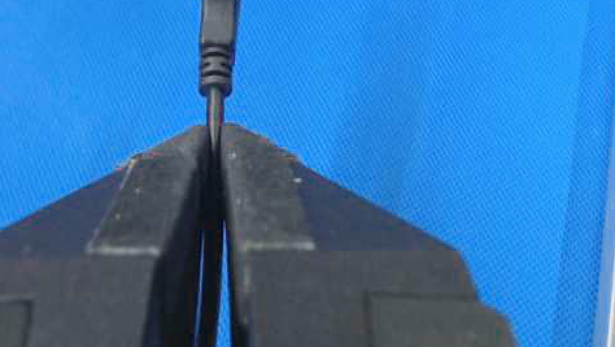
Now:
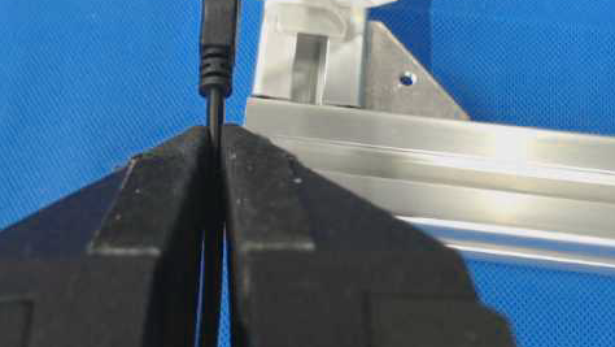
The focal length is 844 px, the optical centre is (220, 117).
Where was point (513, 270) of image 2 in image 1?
out of view
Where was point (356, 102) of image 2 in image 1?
out of view
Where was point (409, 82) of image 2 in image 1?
out of view
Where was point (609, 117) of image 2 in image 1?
out of view
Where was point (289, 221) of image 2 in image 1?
on the gripper
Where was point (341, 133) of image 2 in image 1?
out of view
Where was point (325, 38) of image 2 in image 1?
out of view
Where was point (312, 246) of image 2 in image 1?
on the gripper
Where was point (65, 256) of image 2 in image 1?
on the gripper
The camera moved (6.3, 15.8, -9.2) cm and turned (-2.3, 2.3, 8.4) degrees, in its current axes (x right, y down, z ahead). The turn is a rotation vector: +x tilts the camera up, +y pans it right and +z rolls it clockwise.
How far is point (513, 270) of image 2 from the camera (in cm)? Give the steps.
In image 1: out of view, so can't triangulate
Depth ≈ 23.3 cm
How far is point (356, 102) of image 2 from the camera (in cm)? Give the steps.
In image 1: out of view, so can't triangulate
Depth ≈ 22.7 cm
